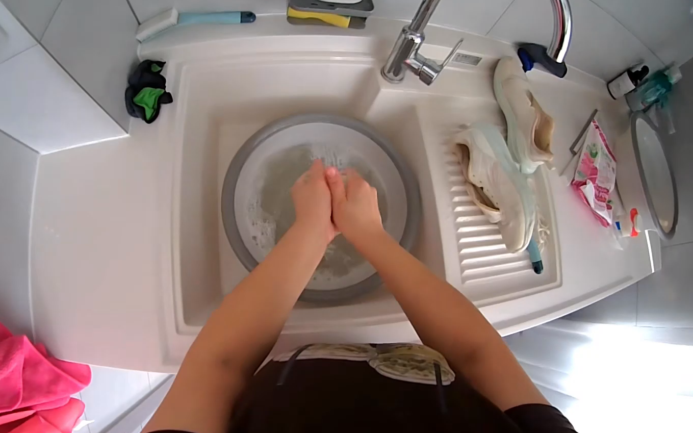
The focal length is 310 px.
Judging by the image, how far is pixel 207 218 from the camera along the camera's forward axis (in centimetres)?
58.4

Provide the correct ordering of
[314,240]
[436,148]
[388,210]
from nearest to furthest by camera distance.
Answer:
[314,240]
[436,148]
[388,210]

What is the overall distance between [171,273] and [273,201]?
0.264 m

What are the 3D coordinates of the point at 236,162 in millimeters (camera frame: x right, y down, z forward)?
(-206, -103, 564)

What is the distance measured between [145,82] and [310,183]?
34.3 centimetres

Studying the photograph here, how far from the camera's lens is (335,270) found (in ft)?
2.064

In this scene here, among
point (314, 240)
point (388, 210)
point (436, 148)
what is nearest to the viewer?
point (314, 240)

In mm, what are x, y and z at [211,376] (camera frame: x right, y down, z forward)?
(-129, 158, 258)

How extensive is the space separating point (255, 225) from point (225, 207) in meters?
0.080

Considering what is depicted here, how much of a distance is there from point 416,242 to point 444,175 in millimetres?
141

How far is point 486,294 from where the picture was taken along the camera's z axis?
0.563m

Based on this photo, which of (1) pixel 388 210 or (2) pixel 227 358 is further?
(1) pixel 388 210

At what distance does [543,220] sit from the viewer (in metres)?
0.599

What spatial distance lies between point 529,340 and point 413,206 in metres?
1.254

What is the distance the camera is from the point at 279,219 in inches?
24.42

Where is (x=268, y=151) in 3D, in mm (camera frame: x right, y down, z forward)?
(-164, -138, 641)

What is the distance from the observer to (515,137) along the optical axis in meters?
0.588

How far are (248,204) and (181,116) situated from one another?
0.728ft

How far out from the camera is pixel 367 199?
436 millimetres

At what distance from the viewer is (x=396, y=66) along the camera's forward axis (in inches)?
21.22

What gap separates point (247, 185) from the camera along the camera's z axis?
2.017ft

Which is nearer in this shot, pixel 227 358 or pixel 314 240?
pixel 227 358
